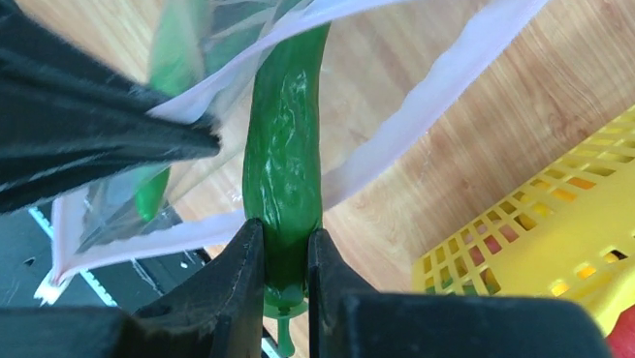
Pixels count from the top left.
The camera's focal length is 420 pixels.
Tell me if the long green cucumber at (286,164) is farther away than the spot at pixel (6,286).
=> Nope.
